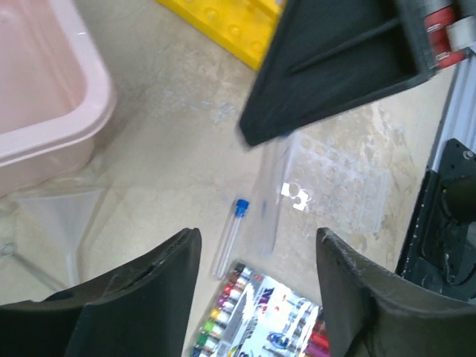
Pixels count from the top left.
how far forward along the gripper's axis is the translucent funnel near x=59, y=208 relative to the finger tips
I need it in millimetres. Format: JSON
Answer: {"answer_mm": 88}
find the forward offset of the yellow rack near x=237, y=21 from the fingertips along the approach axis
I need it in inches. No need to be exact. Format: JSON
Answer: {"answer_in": 12}
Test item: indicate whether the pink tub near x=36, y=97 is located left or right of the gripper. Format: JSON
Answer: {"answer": "left"}
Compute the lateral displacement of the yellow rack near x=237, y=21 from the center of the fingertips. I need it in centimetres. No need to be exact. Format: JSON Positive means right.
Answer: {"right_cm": -4}
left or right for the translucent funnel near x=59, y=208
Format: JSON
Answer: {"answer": "left"}
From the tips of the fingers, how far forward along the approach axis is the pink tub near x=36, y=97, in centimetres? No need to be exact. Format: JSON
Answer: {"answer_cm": 17}
